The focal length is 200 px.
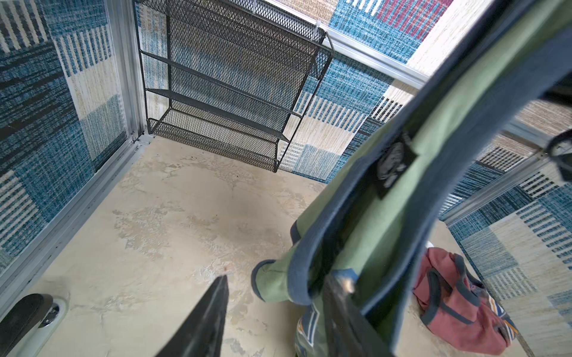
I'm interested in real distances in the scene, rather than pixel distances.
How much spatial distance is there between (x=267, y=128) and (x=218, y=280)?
1.687 feet

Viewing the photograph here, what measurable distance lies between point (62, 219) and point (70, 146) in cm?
14.3

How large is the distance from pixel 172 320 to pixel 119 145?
473 mm

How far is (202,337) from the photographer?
6.5 cm

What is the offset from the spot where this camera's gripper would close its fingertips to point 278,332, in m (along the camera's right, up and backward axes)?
(0.007, -0.228, -0.279)

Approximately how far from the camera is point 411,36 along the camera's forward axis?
447 mm

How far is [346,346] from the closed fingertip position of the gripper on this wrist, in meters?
0.037

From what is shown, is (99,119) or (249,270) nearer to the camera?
(249,270)

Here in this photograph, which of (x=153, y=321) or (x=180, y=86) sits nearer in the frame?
(x=153, y=321)

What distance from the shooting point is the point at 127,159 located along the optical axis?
523 mm

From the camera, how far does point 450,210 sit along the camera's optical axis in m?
0.822

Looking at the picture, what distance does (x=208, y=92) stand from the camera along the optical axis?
53.4 centimetres

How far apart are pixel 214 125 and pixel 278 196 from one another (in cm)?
27.2

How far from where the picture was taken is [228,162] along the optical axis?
623 millimetres

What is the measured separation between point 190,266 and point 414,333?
0.525 m

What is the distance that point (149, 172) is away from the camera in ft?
1.657

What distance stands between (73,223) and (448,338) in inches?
32.60

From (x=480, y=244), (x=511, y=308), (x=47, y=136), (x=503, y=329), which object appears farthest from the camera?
(x=480, y=244)

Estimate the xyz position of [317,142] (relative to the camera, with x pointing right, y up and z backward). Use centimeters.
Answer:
(13.7, 9.1, -64.5)

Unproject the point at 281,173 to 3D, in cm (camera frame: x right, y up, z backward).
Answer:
(2.2, -0.1, -67.4)

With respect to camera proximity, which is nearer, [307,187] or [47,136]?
[47,136]

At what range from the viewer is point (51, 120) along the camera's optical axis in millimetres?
356

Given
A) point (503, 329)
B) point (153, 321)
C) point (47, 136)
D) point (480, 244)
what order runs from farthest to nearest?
point (480, 244) > point (503, 329) > point (47, 136) > point (153, 321)

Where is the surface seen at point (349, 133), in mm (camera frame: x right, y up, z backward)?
(231, 116, -621)

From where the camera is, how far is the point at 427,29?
17.17 inches

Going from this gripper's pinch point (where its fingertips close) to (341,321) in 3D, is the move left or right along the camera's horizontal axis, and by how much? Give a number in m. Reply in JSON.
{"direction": "right", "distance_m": 0.024}

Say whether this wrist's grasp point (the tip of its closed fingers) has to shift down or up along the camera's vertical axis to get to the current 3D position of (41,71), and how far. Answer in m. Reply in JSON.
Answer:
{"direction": "up", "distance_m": 0.201}
